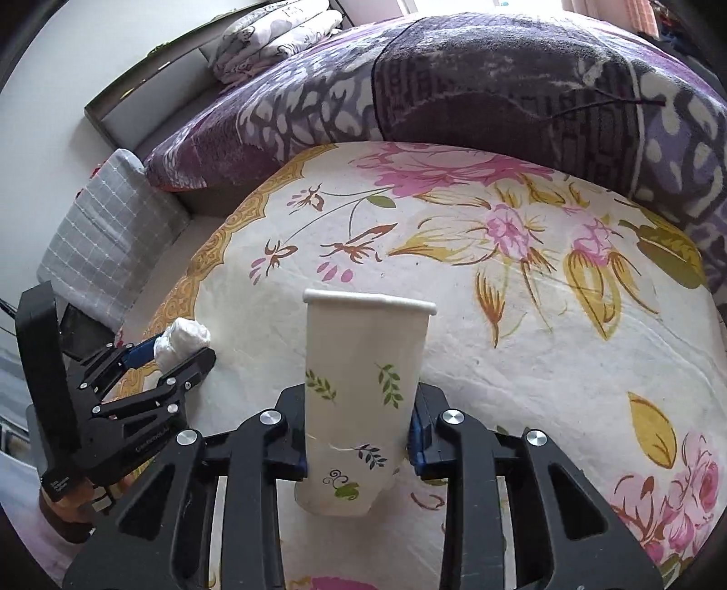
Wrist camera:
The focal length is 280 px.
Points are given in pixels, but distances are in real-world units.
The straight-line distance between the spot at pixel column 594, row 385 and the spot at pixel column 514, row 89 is 226 mm.
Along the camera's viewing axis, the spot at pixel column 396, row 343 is 77 mm out.
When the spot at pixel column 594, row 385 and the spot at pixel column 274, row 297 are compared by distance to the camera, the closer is the spot at pixel column 594, row 385.
